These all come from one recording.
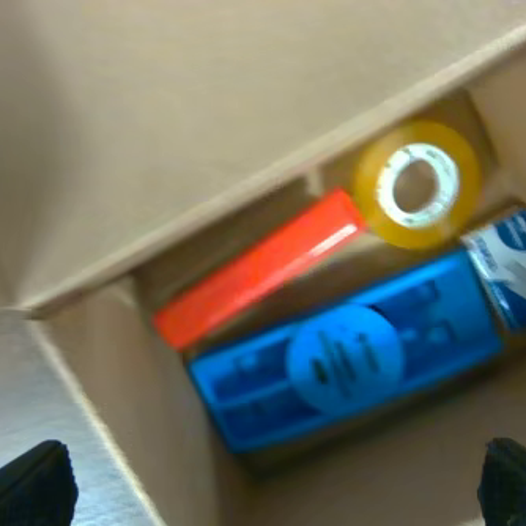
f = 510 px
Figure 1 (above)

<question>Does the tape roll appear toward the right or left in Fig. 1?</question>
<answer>right</answer>
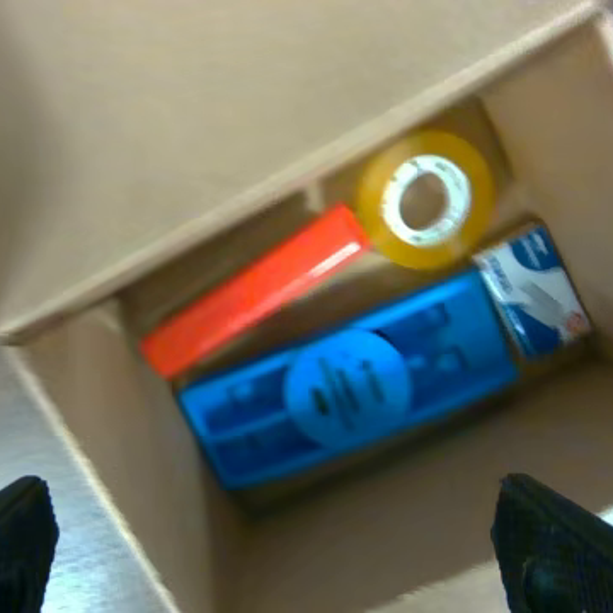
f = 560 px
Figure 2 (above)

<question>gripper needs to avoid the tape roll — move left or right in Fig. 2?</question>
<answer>left</answer>
